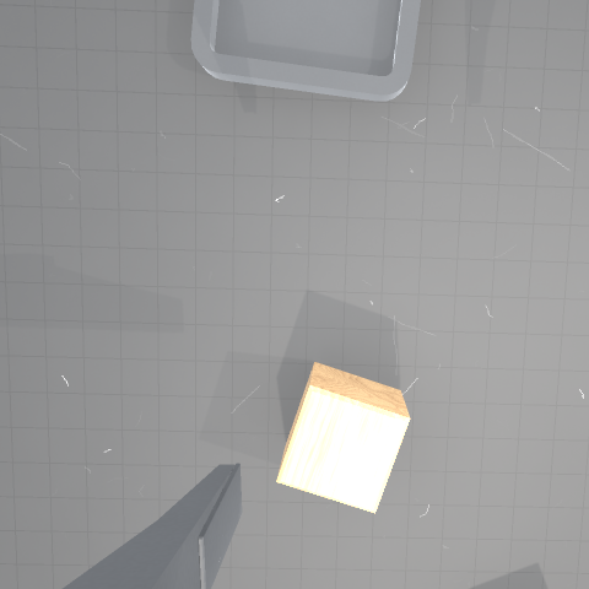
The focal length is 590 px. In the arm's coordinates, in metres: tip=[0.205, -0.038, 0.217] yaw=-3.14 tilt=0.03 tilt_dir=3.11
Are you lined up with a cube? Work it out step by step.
Cube: at (344, 438)
Going straight down, the gripper lands at: (380, 357)
Offset right in the image ~ -0.015 m
Offset up in the image ~ -0.020 m
Image right, in the arm's axes = (cos(yaw), sin(yaw)) = (cos(-3.14), sin(-3.14)) = (-1.000, -0.002)
Image up, in the arm's axes = (-sin(yaw), cos(yaw)) = (0.002, -1.000)
Move = offset right * image right + offset up * image up = -0.015 * (-1.000, -0.002) + (-0.020) * (0.002, -1.000) = (0.015, 0.020) m
Goal = tip + move = (0.205, -0.038) + (0.015, 0.020) = (0.220, -0.018) m
Distance to move = sqrt(0.015**2 + 0.020**2) = 0.025 m
Lined up (within 0.02 m)? 0.025 >= 0.02, so no
